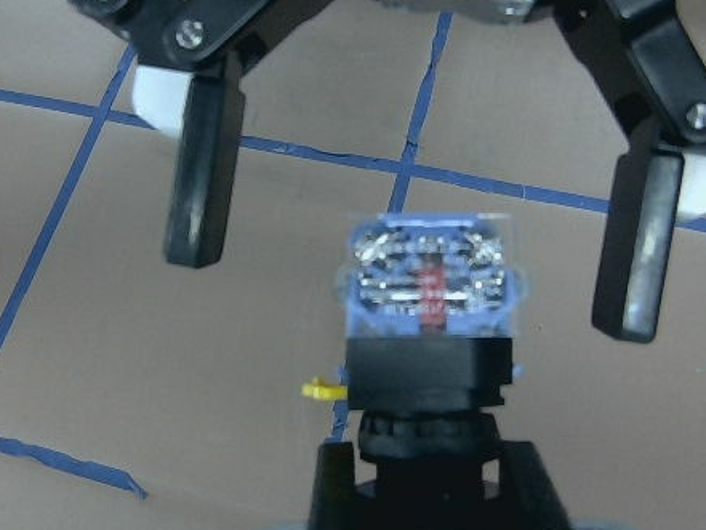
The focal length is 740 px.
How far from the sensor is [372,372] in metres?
0.144

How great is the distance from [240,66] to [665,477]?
38.4cm

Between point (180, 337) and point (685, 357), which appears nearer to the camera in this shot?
point (685, 357)

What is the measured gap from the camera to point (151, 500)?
1.509 feet

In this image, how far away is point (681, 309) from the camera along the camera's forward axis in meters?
0.468

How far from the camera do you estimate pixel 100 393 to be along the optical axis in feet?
1.602

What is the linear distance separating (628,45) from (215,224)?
0.290 ft

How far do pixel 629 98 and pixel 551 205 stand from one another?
36.3 cm

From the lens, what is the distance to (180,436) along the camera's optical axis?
473 mm

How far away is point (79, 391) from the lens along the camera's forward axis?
49.0 centimetres

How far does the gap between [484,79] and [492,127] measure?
4.2 cm

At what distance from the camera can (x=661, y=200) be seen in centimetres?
14.2

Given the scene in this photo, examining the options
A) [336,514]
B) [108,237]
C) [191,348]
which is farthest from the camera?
[108,237]

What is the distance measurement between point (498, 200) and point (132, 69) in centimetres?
30.5

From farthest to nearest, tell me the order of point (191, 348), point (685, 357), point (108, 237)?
1. point (108, 237)
2. point (191, 348)
3. point (685, 357)

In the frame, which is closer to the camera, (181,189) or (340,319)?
(181,189)

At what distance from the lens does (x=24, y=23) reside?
24.14 inches

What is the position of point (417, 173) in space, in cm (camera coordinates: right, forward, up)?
(4.5, 52.3, 6.5)

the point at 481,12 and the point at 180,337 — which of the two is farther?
the point at 180,337

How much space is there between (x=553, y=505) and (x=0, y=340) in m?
0.469

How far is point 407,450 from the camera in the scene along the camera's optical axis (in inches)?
5.56

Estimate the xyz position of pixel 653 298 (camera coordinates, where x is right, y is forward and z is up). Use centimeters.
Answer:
(5.8, 14.4, -0.7)

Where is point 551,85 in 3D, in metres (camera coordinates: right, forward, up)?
(0.146, 0.537, 0.132)
